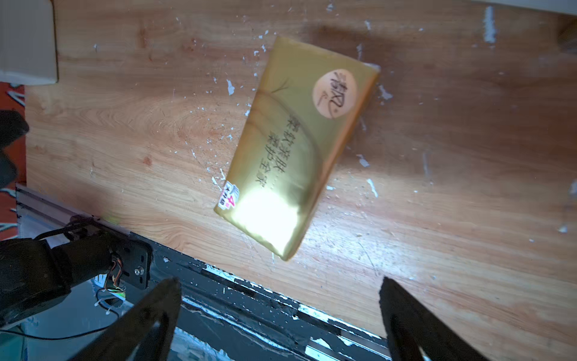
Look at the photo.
fingertip line-up move for the gold box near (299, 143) ... 1.2 cm to the right and 3.8 cm up
remaining stroke from fingertips to the gold box ... 9.0 cm
